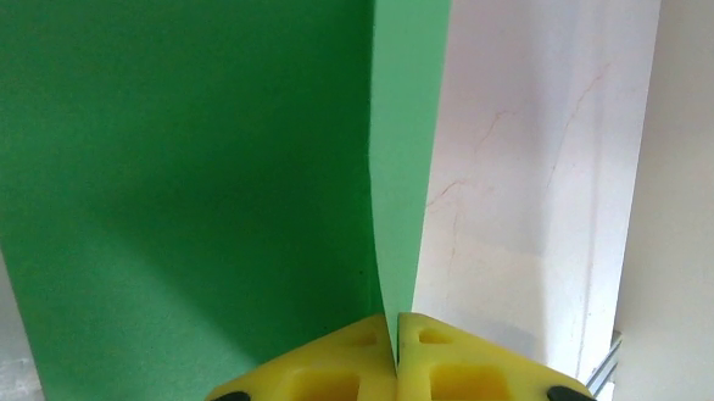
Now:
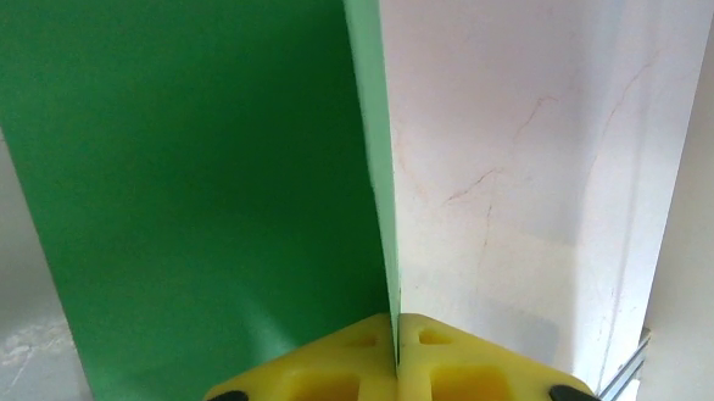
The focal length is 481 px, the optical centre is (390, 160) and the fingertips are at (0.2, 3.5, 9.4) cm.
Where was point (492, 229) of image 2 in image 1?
[459, 238]
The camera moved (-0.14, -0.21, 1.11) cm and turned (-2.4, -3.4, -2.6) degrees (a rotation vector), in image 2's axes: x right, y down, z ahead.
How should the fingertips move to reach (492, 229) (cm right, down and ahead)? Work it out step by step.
Match in image 1: (459, 238)
Lens distortion: small
Without the rotation = (459, 238) rotated by (2.4, 3.4, 2.6) degrees = (485, 222)
Shift in x = 485 - 492 = -7 px, too small to triangulate
Estimated depth ≈ 23.1 cm
Right of the camera = (x - centre x) × depth / focal length = (492 - 390) × 23.1 / 481 = 4.9 cm
Down from the camera = (y - centre y) × depth / focal length = (229 - 160) × 23.1 / 481 = 3.3 cm
Offset = (right, down, depth) - fingertips = (4.9, 3.3, 23.1) - (0.2, 3.5, 9.4) = (4.7, -0.2, 13.7) cm
Would the fingertips close on that exact spot? no
